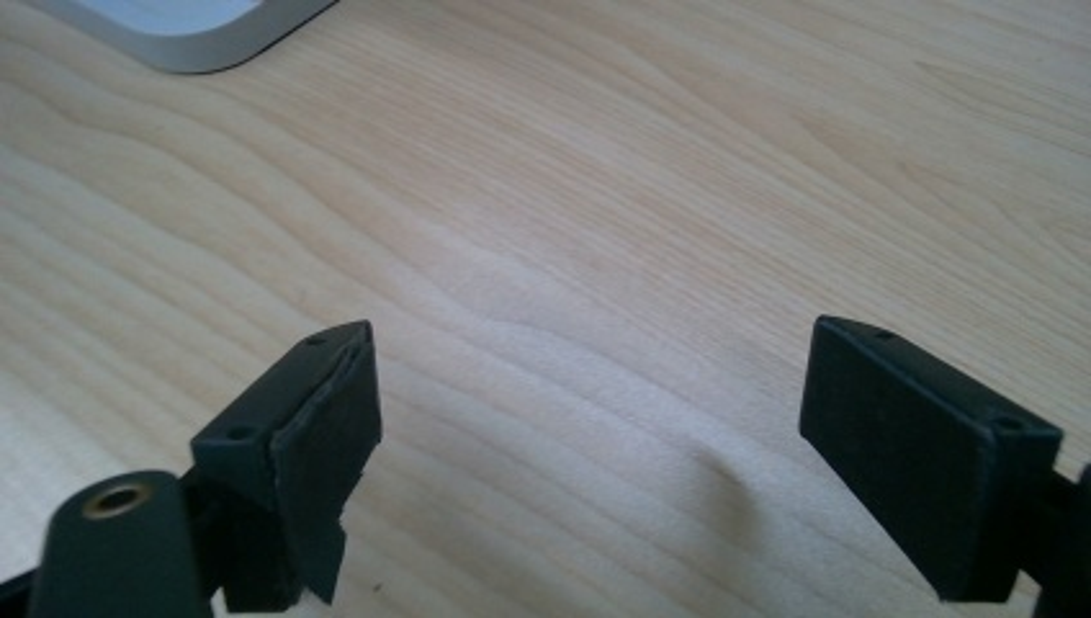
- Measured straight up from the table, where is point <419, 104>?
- About 0.000 m
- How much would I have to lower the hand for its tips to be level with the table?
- About 0.015 m
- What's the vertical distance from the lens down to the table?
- About 0.115 m
